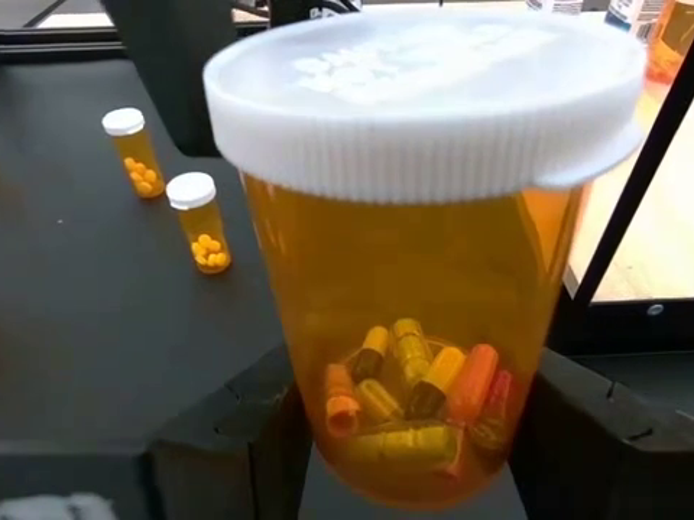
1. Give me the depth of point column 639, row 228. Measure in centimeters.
25.7 cm
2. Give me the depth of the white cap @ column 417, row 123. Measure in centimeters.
3.9 cm
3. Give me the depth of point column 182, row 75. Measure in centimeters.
6.2 cm
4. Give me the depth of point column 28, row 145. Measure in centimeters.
41.4 cm
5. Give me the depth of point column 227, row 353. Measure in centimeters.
25.9 cm
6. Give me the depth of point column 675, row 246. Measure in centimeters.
24.8 cm
